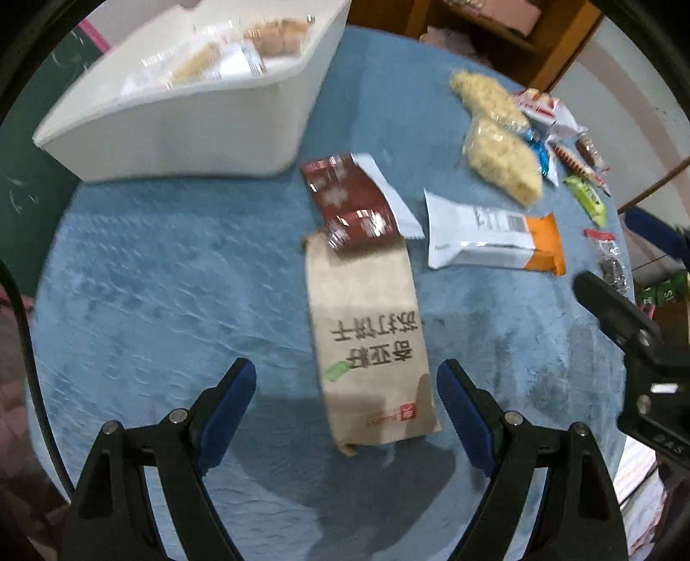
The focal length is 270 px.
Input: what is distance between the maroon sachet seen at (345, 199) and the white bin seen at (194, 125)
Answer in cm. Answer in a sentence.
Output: The direct distance between the maroon sachet seen at (345, 199) and the white bin seen at (194, 125) works out to 9.8 cm.
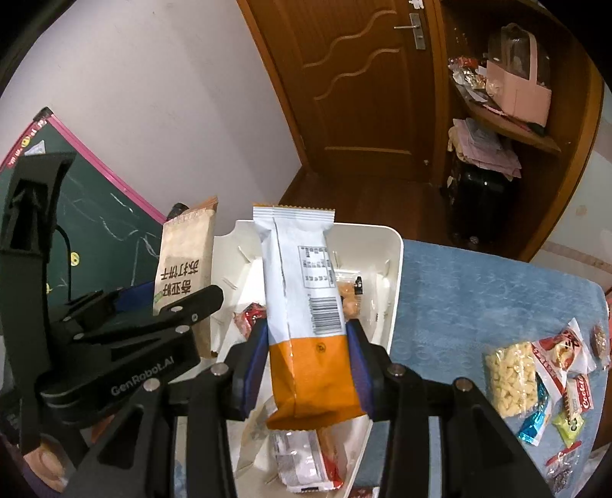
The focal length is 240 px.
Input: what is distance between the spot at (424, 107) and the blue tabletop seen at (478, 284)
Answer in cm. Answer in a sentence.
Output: The direct distance between the spot at (424, 107) and the blue tabletop seen at (478, 284) works out to 105.3 cm.
